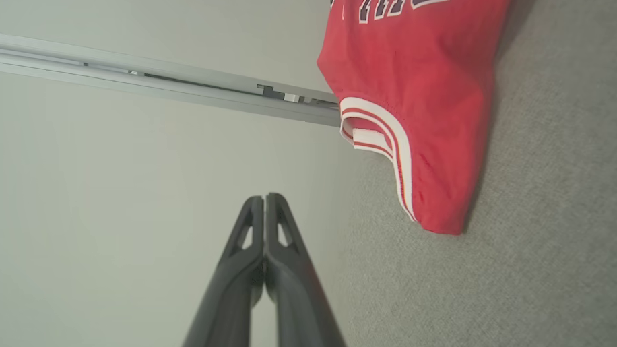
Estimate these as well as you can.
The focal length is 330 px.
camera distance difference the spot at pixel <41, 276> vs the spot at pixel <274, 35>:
18.7 centimeters
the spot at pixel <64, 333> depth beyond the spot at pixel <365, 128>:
61.2 centimeters
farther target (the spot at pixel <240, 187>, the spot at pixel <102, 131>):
the spot at pixel <240, 187>
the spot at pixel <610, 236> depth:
14.2 centimeters
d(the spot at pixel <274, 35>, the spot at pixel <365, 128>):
39.8 centimeters
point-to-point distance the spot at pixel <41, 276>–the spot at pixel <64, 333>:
23.8 centimeters
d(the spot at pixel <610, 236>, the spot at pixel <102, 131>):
74.6 centimeters
